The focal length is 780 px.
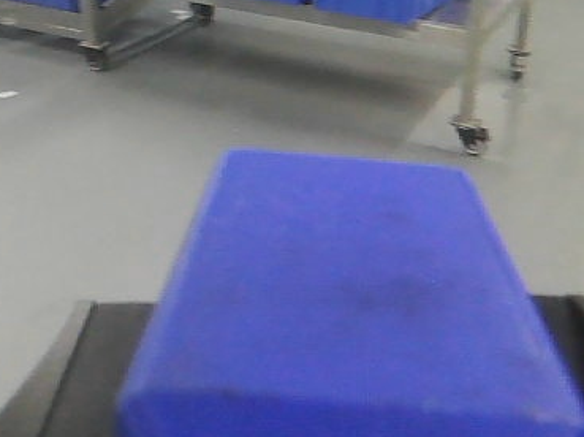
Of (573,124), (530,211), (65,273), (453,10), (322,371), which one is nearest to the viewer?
(322,371)

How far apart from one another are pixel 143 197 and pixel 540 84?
58.91 inches

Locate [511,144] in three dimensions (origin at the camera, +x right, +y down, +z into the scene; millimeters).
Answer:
(677, -226, 2363)

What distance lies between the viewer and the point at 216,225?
0.332ft

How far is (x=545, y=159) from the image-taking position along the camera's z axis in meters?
2.29

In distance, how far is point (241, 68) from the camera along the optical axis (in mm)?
2876

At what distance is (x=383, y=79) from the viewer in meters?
2.79

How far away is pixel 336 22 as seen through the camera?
2.25m

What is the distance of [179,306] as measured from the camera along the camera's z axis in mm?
86

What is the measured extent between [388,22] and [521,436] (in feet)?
7.22

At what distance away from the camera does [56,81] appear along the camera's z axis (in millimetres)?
2775

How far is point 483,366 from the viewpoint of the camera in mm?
78

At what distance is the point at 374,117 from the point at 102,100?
91.8 centimetres

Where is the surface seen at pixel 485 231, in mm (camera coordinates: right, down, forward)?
(25, 2, 101)

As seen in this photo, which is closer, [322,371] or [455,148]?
[322,371]

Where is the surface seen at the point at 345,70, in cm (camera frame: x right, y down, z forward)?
(20.0, -55.1, 285.9)

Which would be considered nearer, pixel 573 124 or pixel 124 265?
pixel 124 265

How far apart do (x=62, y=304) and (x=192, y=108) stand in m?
1.01

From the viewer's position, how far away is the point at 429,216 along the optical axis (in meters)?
0.10

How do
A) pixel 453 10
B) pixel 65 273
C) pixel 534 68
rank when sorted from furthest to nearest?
pixel 534 68, pixel 453 10, pixel 65 273

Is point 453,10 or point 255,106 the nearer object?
point 453,10

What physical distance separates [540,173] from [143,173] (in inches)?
44.74

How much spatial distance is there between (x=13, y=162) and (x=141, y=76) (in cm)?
67.4
